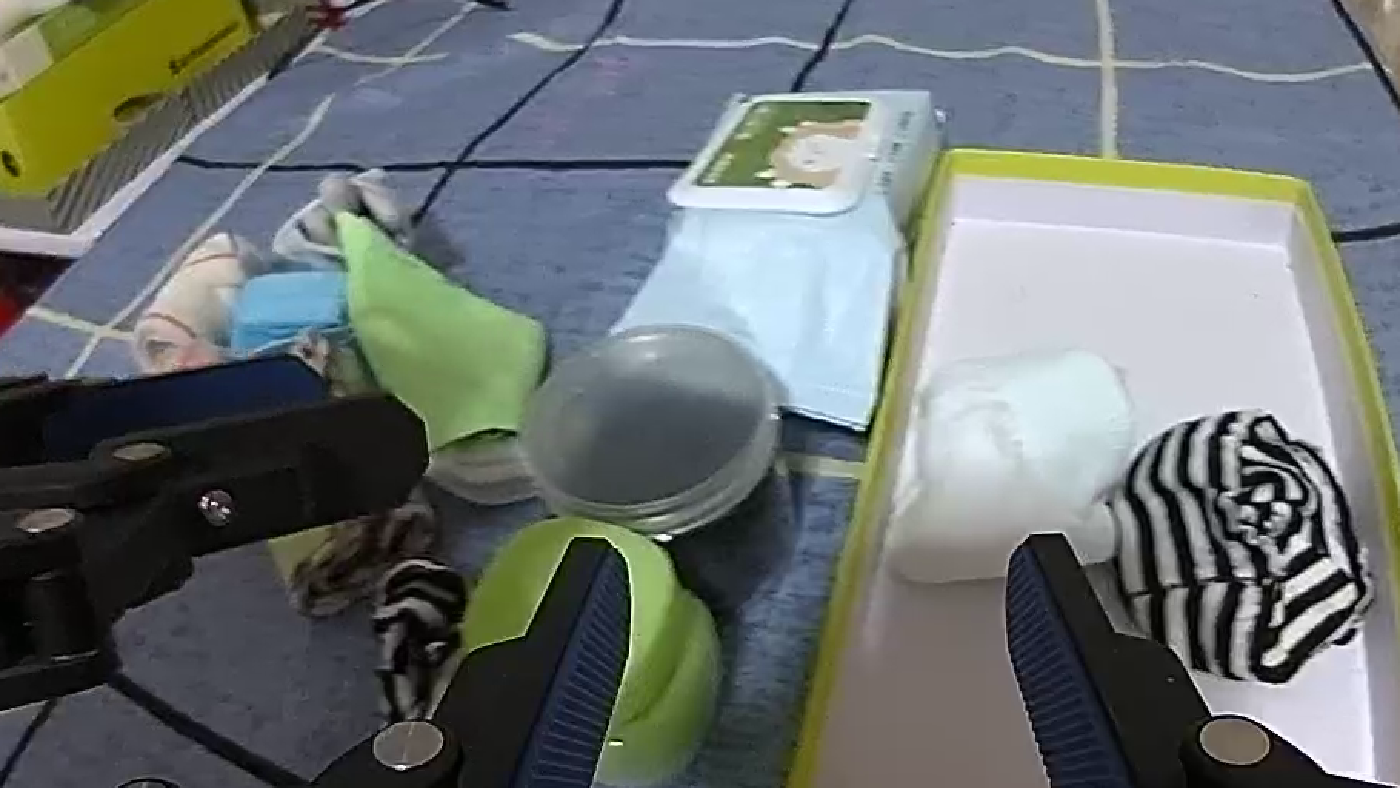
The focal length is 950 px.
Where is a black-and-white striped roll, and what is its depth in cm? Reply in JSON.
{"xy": [1254, 540], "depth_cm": 22.5}
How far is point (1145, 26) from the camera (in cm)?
54.1
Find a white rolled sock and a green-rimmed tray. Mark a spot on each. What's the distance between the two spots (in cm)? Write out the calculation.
White rolled sock: at (1008, 448), depth: about 24.9 cm
Green-rimmed tray: at (1340, 320), depth: about 29.4 cm
Gap across the image: about 13.6 cm
Depth gap = 29.4 - 24.9 = 4.5 cm
Total distance = sqrt(gap across the image^2 + depth gap^2) = sqrt(13.6^2 + 4.5^2) = 14.3 cm
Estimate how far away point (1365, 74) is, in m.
0.456
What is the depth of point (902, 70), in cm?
51.7
